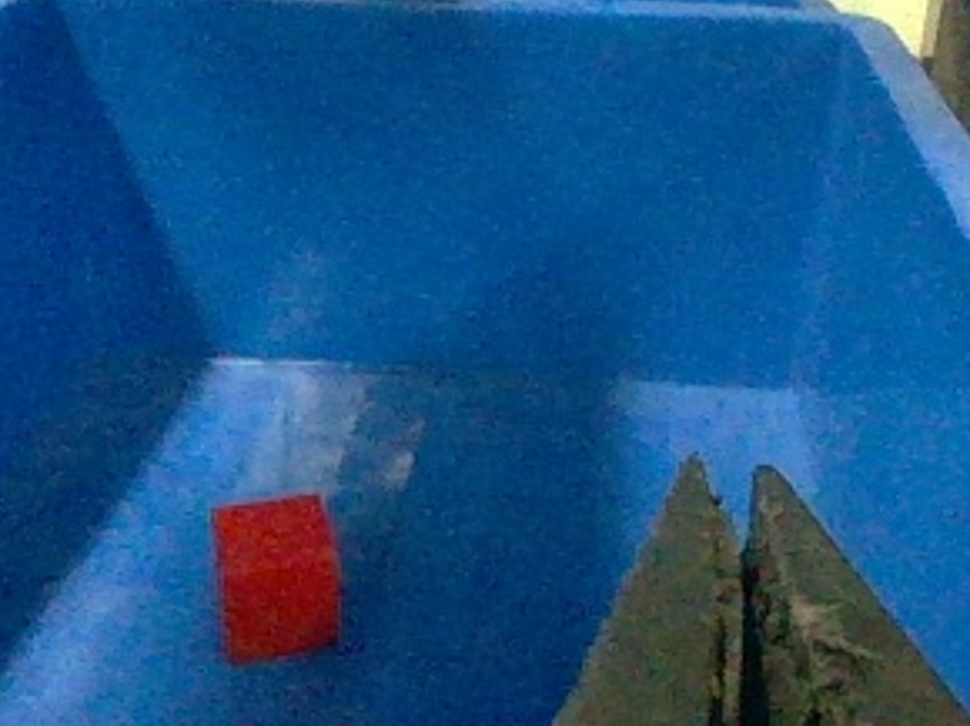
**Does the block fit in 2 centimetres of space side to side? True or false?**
False

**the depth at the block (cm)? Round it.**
41 centimetres

